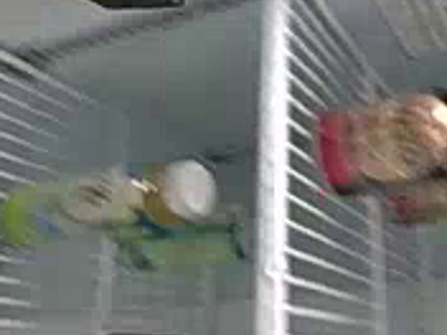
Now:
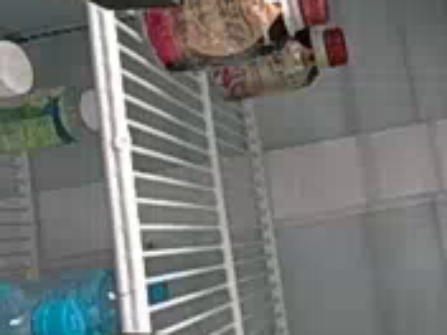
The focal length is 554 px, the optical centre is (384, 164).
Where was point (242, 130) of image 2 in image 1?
[412, 257]
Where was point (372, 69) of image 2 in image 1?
out of view
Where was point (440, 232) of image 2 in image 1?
out of view
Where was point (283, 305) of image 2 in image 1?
out of view
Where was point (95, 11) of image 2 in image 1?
[268, 134]
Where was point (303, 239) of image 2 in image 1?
out of view
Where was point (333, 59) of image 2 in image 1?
out of view
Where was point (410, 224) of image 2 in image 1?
out of view
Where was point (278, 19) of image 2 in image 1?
out of view
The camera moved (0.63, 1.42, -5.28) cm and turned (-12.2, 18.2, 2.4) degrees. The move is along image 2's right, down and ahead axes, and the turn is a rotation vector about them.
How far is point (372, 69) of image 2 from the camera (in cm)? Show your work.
In image 1: out of view, so can't triangulate
Depth ~ 67.9 cm
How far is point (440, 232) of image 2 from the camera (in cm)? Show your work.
In image 1: out of view, so can't triangulate
Depth ~ 65.6 cm
